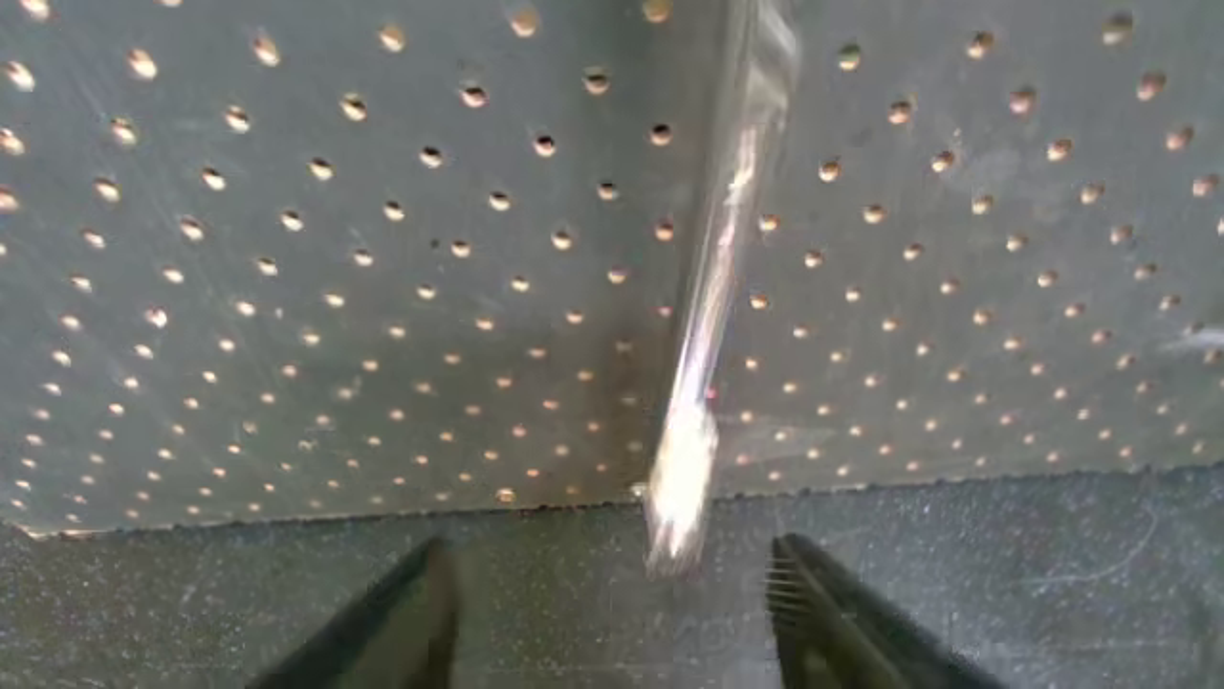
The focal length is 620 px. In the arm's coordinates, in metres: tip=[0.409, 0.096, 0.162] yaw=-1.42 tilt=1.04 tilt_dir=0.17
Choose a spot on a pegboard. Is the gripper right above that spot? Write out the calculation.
Pegboard: pixel (289, 288)
Going straight down, the gripper lands at: (630, 673)
Gap right in the picture ≈ -0.090 m
Gap up in the picture ≈ 0.077 m
Picture right, in the arm's axes = (cos(yaw), sin(yaw)) = (cos(-1.42), sin(-1.42)) = (0.150, -0.989)
Picture up, in the arm's axes = (-sin(yaw), cos(yaw)) = (0.989, 0.150)
Move = gap right · picture right + gap up · picture up = -0.090 · (0.150, -0.989) + 0.077 · (0.989, 0.150) = (0.063, 0.101) m
Goal = tip + move = (0.409, 0.096) + (0.063, 0.101) = (0.472, 0.197) m
Length of the move = √(0.063² + 0.101²) = 0.119 m
Lined up (within 0.02 m)? 0.119 ≥ 0.02, so no
